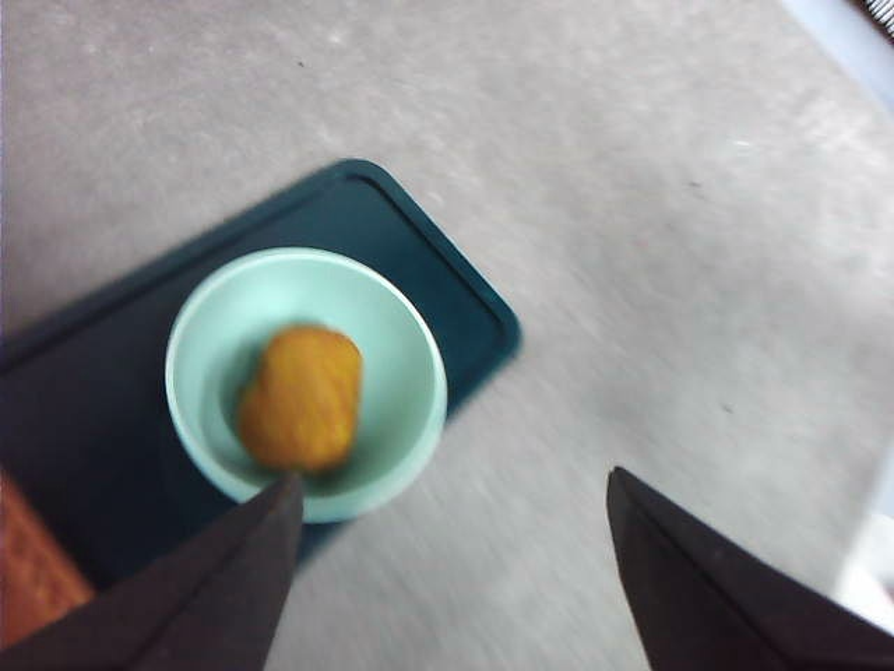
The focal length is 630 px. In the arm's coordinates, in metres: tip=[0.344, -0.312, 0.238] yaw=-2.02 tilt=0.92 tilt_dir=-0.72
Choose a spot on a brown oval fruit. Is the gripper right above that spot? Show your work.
Brown oval fruit: at (301, 399)
Spot straight below the gripper: (310, 612)
Offset right in the picture ≈ -0.022 m
Offset up in the picture ≈ 0.084 m
Picture right, in the arm's axes = (cos(yaw), sin(yaw)) = (cos(-2.02), sin(-2.02)) = (-0.434, -0.901)
Picture up, in the arm's axes = (-sin(yaw), cos(yaw)) = (0.901, -0.434)
Move = offset right × picture right + offset up × picture up = -0.022 × (-0.434, -0.901) + 0.084 × (0.901, -0.434) = (0.085, -0.017) m
Goal = tip + move = (0.344, -0.312) + (0.085, -0.017) = (0.429, -0.329) m
Length of the move = √(0.085² + (-0.017)²) = 0.087 m
Lined up (within 0.02 m)? 0.087 ≥ 0.02, so no
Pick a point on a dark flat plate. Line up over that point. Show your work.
Dark flat plate: at (421, 267)
Spot straight below the gripper: (310, 612)
Offset right in the picture ≈ 0.044 m
Offset up in the picture ≈ 0.199 m
Picture right, in the arm's axes = (cos(yaw), sin(yaw)) = (cos(-2.02), sin(-2.02)) = (-0.434, -0.901)
Picture up, in the arm's axes = (-sin(yaw), cos(yaw)) = (0.901, -0.434)
Move = offset right × picture right + offset up × picture up = 0.044 × (-0.434, -0.901) + 0.199 × (0.901, -0.434) = (0.160, -0.126) m
Goal = tip + move = (0.344, -0.312) + (0.160, -0.126) = (0.504, -0.438) m
Length of the move = √(0.160² + (-0.126)²) = 0.204 m
Lined up already (within 0.02 m)? 0.204 ≥ 0.02, so no
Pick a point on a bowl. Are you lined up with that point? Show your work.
Bowl: at (225, 329)
Spot straight below the gripper: (310, 612)
Offset right in the picture ≈ -0.060 m
Offset up in the picture ≈ 0.121 m
Picture right, in the arm's axes = (cos(yaw), sin(yaw)) = (cos(-2.02), sin(-2.02)) = (-0.434, -0.901)
Picture up, in the arm's axes = (-sin(yaw), cos(yaw)) = (0.901, -0.434)
Move = offset right × picture right + offset up × picture up = -0.060 × (-0.434, -0.901) + 0.121 × (0.901, -0.434) = (0.135, 0.002) m
Goal = tip + move = (0.344, -0.312) + (0.135, 0.002) = (0.479, -0.310) m
Length of the move = √(0.135² + 0.002²) = 0.135 m
Lined up (within 0.02 m)? 0.135 ≥ 0.02, so no
